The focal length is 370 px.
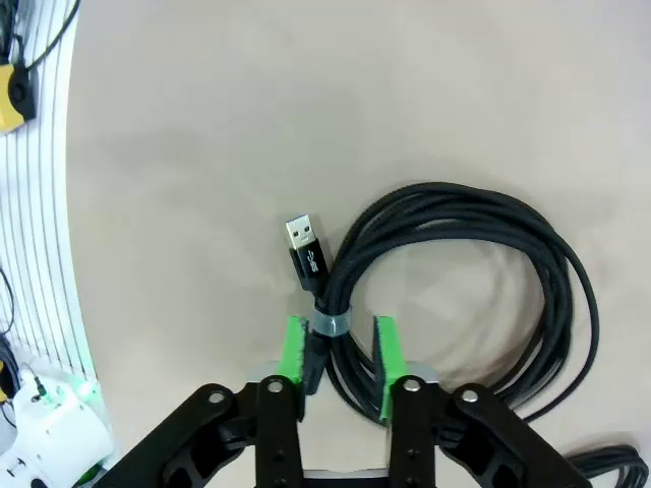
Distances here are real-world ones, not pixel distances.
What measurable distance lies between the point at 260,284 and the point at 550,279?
0.473 feet

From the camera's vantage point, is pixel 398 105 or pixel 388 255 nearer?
pixel 398 105

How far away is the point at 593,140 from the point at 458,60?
7.6 cm

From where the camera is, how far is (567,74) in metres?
0.129

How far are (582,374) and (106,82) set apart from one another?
1.033ft

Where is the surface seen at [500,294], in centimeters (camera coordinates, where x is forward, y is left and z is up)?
(16.7, -8.6, -2.1)

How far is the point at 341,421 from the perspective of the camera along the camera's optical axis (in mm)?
207

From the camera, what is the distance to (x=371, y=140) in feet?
0.510

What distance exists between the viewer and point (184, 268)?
0.192 metres

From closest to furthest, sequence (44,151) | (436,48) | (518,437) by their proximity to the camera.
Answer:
(518,437), (436,48), (44,151)

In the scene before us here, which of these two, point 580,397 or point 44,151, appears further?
point 44,151

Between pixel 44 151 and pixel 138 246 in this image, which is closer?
pixel 138 246

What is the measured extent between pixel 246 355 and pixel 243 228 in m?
0.075

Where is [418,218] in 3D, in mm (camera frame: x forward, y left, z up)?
(152, -39, 14)

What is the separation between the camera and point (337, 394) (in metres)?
0.201

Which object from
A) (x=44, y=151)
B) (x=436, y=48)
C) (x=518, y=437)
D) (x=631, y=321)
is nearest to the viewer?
(x=518, y=437)

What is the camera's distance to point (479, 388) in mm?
101

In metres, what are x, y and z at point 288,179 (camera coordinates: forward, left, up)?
(0.167, 0.018, 0.034)

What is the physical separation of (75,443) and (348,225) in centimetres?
56.2

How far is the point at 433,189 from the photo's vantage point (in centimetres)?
15.1

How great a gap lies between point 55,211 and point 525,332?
50.3 centimetres

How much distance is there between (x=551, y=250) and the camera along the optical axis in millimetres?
149

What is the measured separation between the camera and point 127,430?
0.254m
